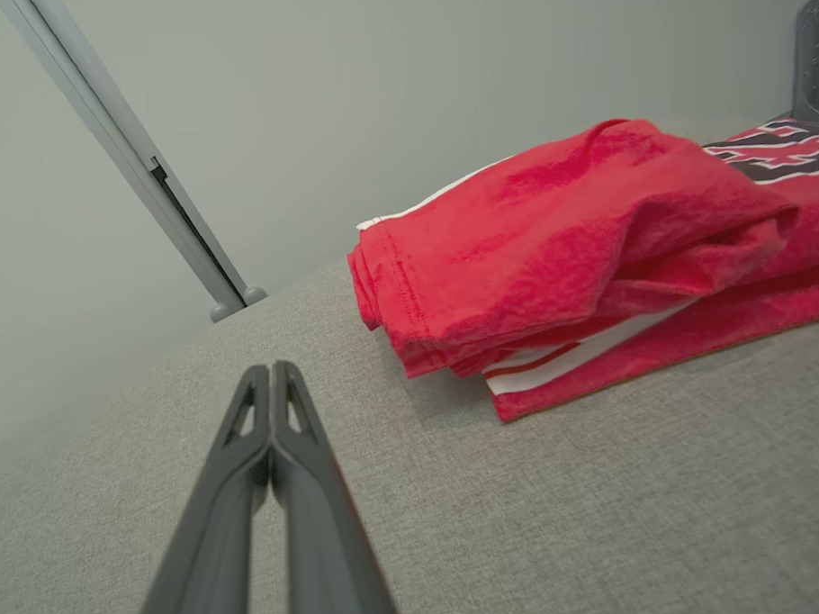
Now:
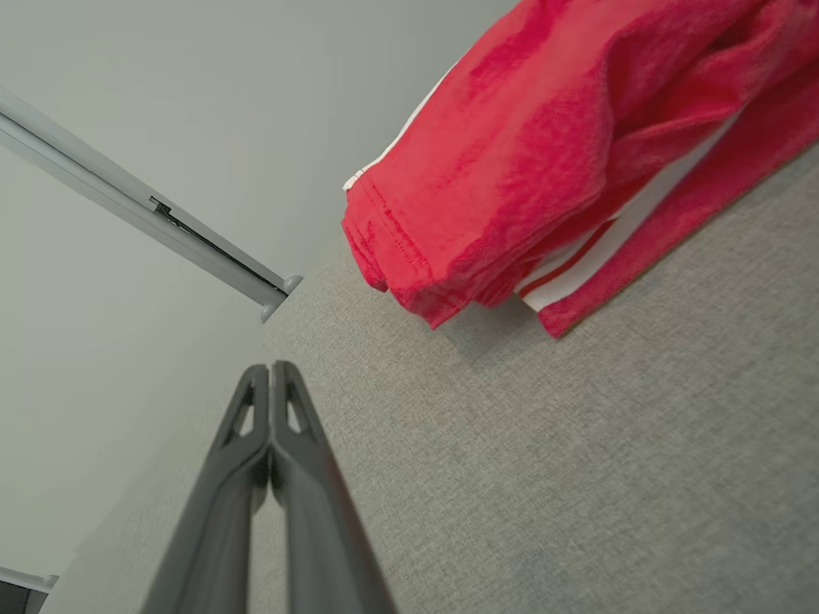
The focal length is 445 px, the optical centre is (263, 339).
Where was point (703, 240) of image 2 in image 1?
[642, 385]
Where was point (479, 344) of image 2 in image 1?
[432, 406]
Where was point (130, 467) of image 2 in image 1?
[19, 411]
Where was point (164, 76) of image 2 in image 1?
[212, 51]
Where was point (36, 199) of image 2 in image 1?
[35, 107]
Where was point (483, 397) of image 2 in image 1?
[424, 452]
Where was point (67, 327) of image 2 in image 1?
[13, 246]
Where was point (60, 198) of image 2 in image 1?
[61, 118]
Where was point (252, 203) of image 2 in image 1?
[245, 203]
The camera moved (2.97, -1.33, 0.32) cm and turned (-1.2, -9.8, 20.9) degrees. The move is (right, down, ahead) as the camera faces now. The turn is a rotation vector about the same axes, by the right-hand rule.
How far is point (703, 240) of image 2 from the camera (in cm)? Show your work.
Same point in image 1: (642, 385)
Lens distortion: too large to triangulate
Depth: about 15.2 cm
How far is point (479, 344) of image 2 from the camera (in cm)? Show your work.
Same point in image 1: (432, 406)
Lens distortion: small
Corrected for the turn = (432, 406) rotated by (1.2, 9.8, -20.9) degrees = (537, 317)
Shift in x = 537 - 479 = 58 px
Pixels from centre = 537 - 263 = 274 px
Depth = (focal length * move right - pixels from centre * move ahead) / shift = (445 * 2.97 - 274 * 0.32) / 58 = (1321.65 - 87.68) / 58 = 1233.97 / 58 = 21.3 cm
